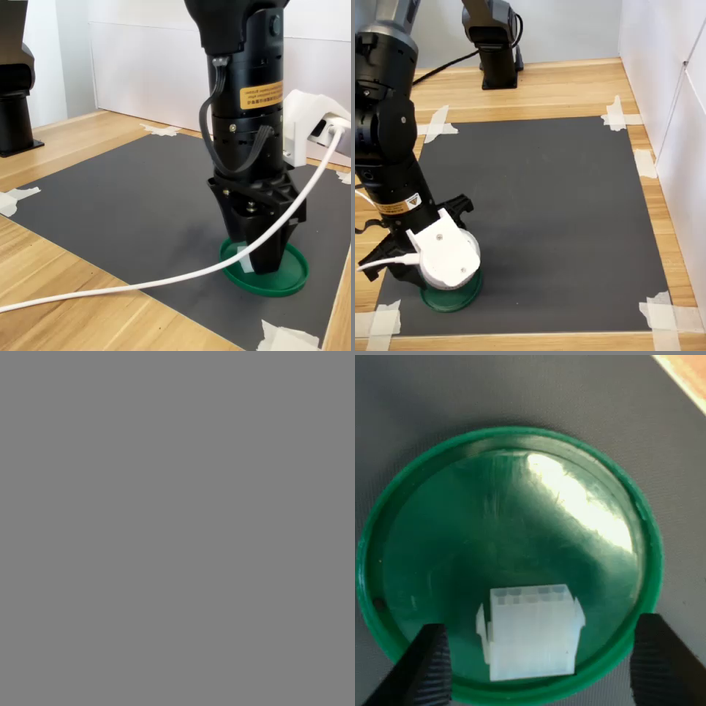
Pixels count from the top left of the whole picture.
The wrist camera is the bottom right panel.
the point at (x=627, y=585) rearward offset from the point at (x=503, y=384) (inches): 0.9
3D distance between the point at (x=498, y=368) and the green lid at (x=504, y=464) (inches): 1.0
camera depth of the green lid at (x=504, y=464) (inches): 4.7
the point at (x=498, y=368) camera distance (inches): 4.5
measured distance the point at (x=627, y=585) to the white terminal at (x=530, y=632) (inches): 1.4
